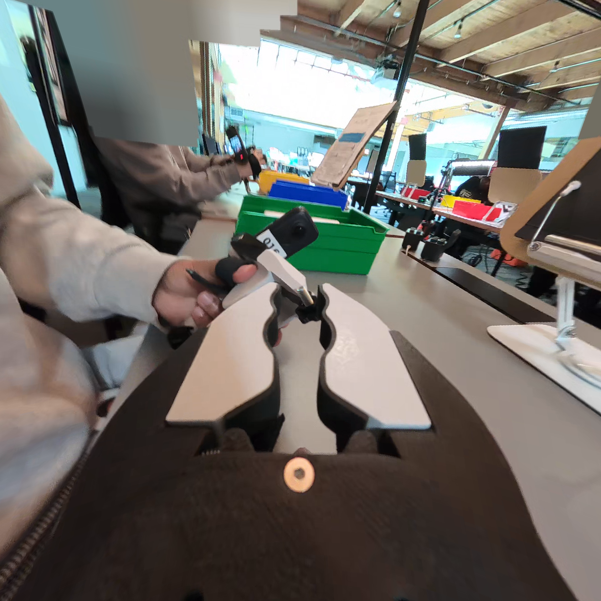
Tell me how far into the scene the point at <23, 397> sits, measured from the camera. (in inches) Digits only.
7.3
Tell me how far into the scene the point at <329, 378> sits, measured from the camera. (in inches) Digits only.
3.0
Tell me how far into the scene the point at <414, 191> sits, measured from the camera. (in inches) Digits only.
106.5
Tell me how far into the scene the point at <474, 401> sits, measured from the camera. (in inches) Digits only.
10.4
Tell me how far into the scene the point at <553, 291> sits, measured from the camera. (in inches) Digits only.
80.5
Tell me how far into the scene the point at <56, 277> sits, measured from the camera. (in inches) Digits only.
10.1
